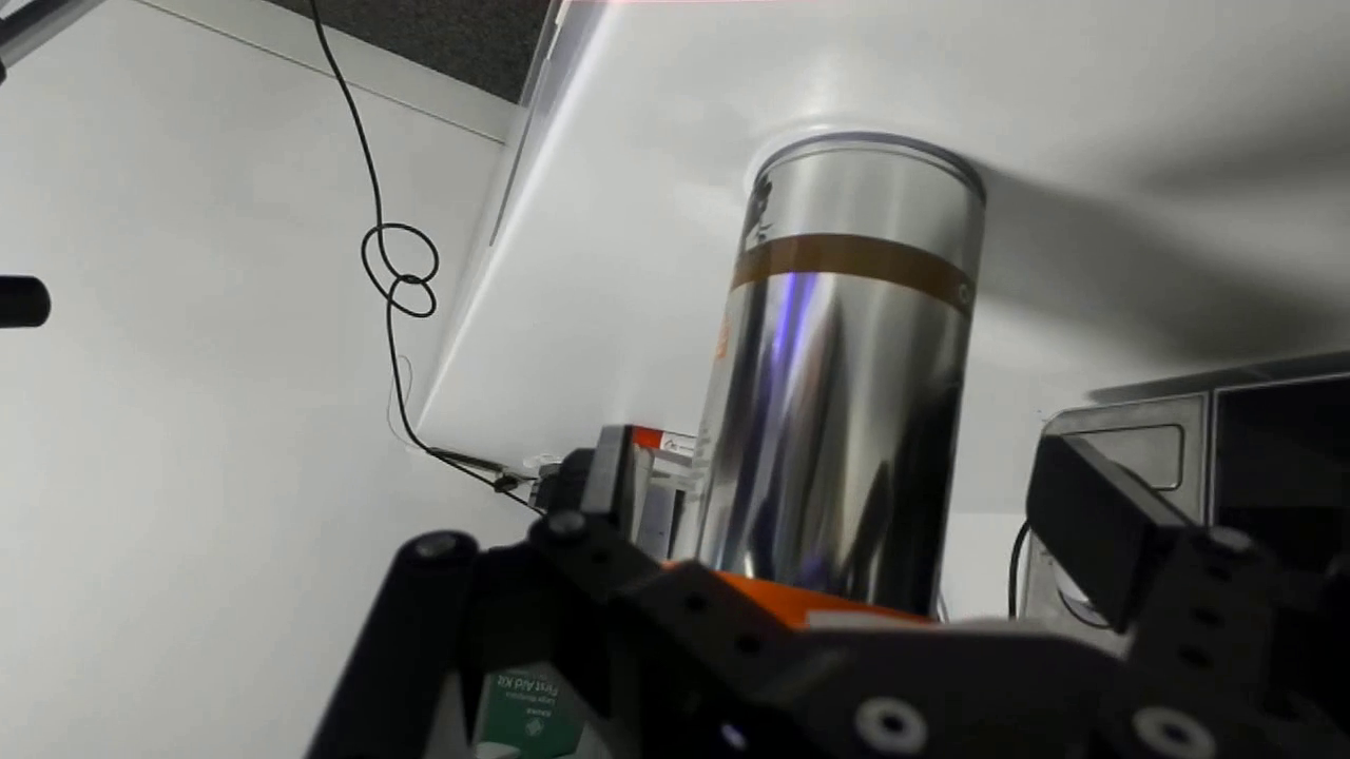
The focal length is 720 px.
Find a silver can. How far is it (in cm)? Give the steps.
Location: (844, 401)
Endpoints: (802, 587), (891, 138)
Apparent size = √((891 - 802)² + (587 - 138)²) = 458 px
Real size ≈ 12.5 cm
Depth = focal length · real size / apparent size = 720 · 12.5 / 458 = 19.7 cm
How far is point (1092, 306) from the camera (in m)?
0.274
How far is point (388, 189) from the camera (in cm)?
178.8
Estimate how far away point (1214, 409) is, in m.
0.286
